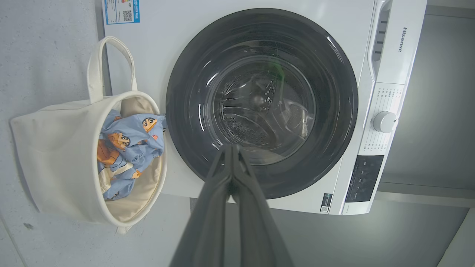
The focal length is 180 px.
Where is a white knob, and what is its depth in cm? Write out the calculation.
Location: (384, 121)
Edges: (378, 131), (389, 111)
Apparent size = √((389 - 378)² + (131 - 111)²) = 23 px
Actual size ≈ 6.5 cm
Distance = focal length · actual size / apparent size = 180 · 6.5 / 23 = 50.9 cm
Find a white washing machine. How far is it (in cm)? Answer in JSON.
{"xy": [156, 48], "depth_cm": 52.2}
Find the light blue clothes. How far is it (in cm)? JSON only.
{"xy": [130, 144], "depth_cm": 42.4}
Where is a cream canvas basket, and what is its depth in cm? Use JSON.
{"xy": [52, 155], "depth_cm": 34.8}
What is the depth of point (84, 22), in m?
0.49
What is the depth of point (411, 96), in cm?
104.7
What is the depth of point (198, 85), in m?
0.52
